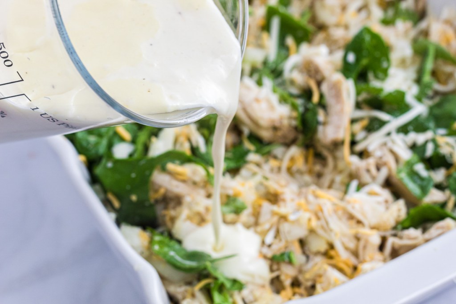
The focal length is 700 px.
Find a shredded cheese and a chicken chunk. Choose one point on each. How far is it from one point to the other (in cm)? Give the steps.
Shredded cheese: at (390, 127), depth ~ 28.2 cm
Chicken chunk: at (337, 108), depth ~ 27.9 cm
Difference across the image ~ 2.3 cm
Depth difference = 28.2 - 27.9 = 0.3 cm
Distance = sqrt(difference across the image**2 + depth difference**2) = sqrt(2.3**2 + 0.3**2) = 2.3 cm
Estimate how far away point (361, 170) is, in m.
0.27
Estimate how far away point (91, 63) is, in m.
0.19
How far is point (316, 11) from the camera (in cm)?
33.0
